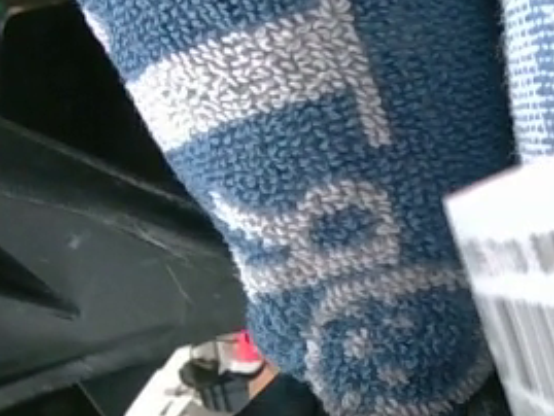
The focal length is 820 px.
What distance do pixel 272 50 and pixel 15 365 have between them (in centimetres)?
8.5

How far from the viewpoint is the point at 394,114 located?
99 millimetres

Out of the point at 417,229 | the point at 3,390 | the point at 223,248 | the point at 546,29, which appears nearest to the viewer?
the point at 546,29

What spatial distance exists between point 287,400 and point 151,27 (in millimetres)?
51

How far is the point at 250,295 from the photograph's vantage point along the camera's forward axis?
11.2cm

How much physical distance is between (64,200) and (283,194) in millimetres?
39

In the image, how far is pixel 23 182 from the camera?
127 millimetres

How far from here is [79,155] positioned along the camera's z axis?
136mm

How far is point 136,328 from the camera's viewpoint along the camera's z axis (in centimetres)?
13.8

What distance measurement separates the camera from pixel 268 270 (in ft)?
0.352

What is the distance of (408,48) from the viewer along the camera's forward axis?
0.098 meters

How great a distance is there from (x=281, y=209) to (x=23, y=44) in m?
0.112

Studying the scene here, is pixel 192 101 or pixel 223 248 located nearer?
pixel 192 101

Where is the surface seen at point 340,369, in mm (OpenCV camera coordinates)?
(8, 21, 107)

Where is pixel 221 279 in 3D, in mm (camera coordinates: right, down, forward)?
(-8, 11, 127)

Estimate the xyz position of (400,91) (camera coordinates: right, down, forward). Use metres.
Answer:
(0.015, -0.014, 0.099)

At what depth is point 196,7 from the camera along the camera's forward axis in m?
0.098

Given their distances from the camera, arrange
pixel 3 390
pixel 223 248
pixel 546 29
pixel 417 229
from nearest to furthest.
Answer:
pixel 546 29, pixel 417 229, pixel 223 248, pixel 3 390

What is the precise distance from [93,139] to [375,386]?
0.136 m

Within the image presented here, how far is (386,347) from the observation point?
4.13 inches

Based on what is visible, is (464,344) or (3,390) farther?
(3,390)

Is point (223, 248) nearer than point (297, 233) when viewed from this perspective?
No
